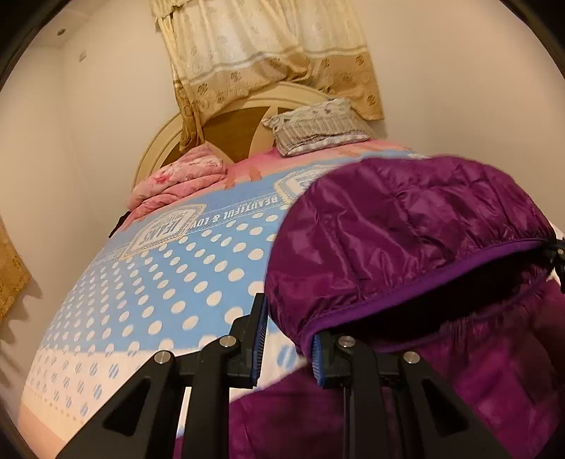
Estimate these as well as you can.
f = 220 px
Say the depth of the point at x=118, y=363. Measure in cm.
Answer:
24.4 cm.
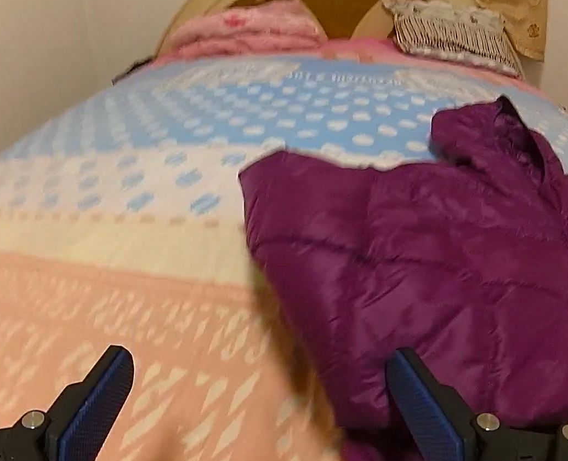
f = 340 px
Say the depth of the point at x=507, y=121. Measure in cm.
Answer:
40.9 cm.
